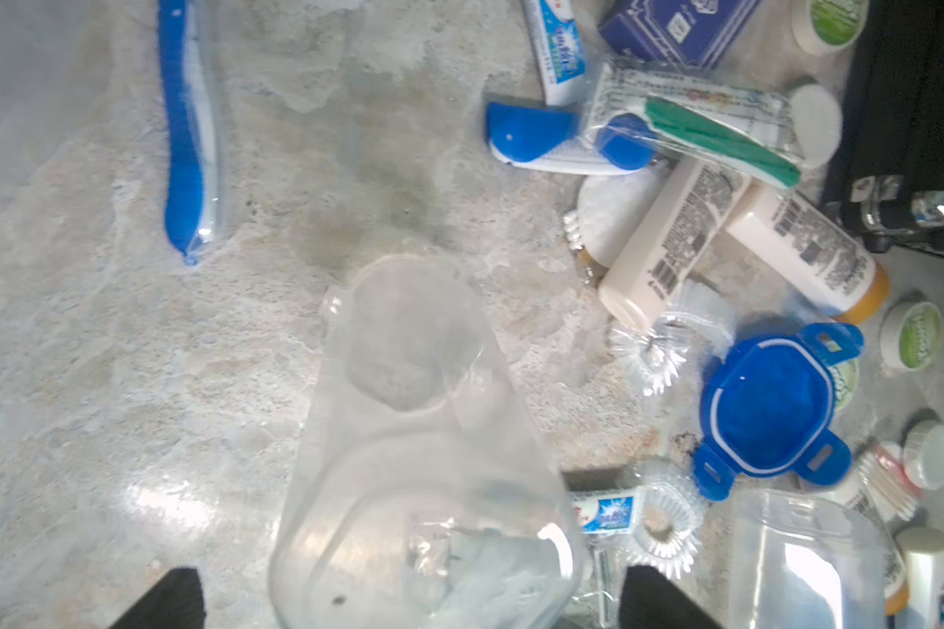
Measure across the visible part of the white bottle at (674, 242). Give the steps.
Actual span ≈ 3.4 cm
Edges: (641, 221), (696, 257)
Span in the image = √((696 - 641)² + (257 - 221)²) = 66 px
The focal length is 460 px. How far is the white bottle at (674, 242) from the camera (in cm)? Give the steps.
Distance from the camera = focal length · actual span / span in the image = 460 · 3.4 / 66 = 23.7 cm
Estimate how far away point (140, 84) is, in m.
0.21
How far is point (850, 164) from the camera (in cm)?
28.0
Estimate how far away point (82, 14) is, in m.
0.20
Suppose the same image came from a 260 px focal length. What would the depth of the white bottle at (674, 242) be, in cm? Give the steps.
Distance from the camera = focal length · actual span / span in the image = 260 · 3.4 / 66 = 13.4 cm
